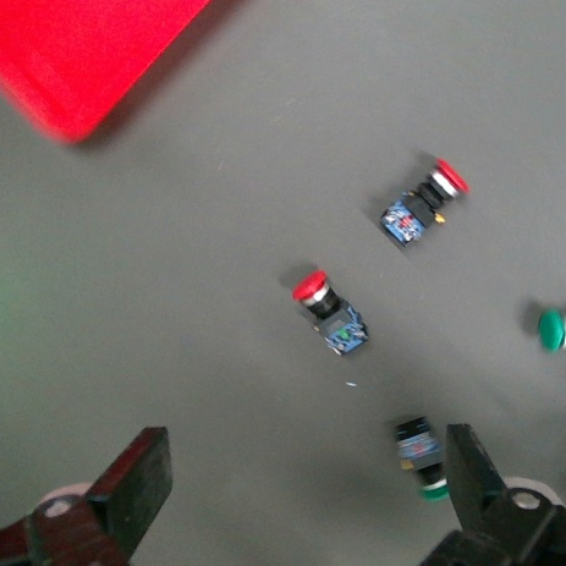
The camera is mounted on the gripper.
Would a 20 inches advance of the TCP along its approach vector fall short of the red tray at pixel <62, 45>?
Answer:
No
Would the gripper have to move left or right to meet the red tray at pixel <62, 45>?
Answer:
Going by the photo, left.
